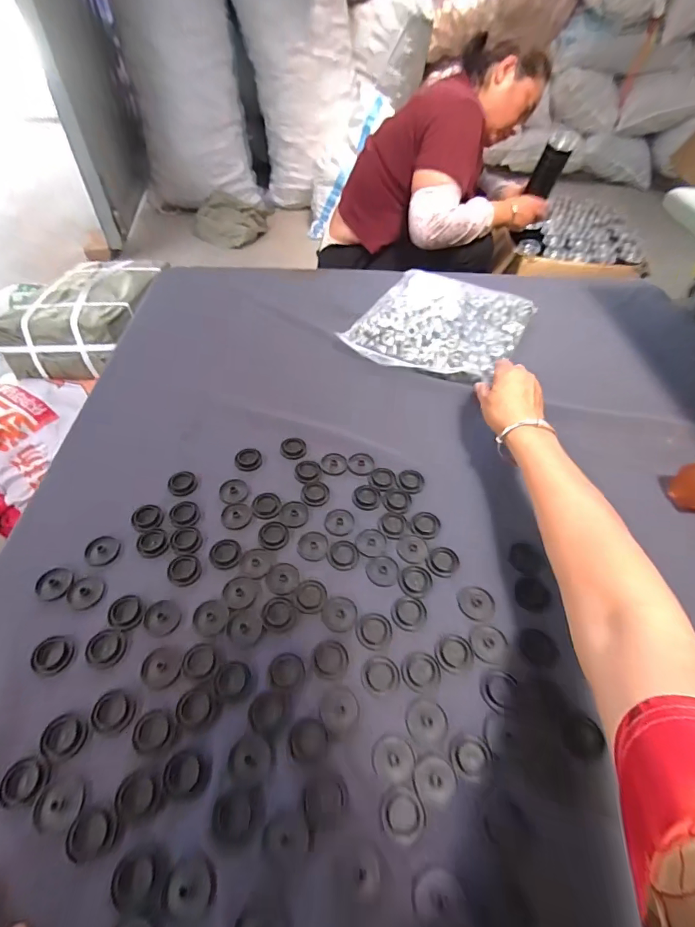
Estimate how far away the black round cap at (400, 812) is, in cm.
32.3
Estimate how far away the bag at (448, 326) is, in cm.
70.3
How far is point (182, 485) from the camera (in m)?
0.50
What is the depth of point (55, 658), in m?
0.38
